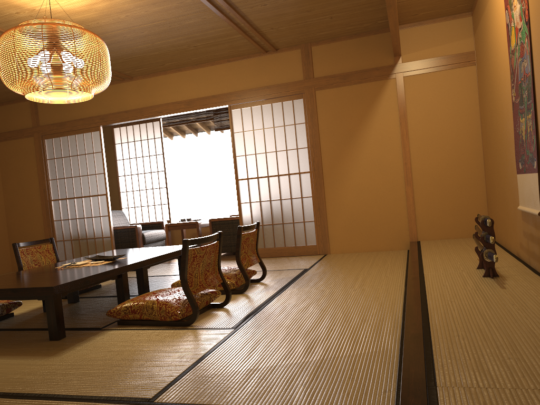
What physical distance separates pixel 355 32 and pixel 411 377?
4.51m

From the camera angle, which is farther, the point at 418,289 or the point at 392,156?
the point at 392,156

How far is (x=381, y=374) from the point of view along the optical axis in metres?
1.89

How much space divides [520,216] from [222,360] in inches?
99.6

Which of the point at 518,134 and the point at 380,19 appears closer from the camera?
the point at 518,134

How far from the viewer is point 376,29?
207 inches

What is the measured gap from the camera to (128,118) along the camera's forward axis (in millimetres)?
6252

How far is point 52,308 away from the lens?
2.88 meters

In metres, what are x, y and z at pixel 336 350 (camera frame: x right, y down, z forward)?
(0.31, 0.66, 2.22)

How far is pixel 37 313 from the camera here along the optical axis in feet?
12.3

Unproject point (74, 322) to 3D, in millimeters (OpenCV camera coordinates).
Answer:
(-1394, 787, 3326)

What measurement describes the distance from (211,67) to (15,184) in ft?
11.4

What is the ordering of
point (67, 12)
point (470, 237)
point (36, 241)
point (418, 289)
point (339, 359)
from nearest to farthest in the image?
point (339, 359) → point (418, 289) → point (67, 12) → point (36, 241) → point (470, 237)

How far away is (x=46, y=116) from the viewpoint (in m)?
6.65

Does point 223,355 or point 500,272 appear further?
point 500,272

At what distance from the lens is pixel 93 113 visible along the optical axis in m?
6.42

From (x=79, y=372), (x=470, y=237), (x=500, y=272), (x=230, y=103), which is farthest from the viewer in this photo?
(x=230, y=103)

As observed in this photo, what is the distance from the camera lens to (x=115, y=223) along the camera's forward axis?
7244 millimetres

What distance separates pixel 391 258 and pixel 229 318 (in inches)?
93.4

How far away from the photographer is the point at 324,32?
16.9 ft

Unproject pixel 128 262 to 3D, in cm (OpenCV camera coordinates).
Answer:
(-109, 39, 361)

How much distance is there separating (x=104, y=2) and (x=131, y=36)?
0.81 meters

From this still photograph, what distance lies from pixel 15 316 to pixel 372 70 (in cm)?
430
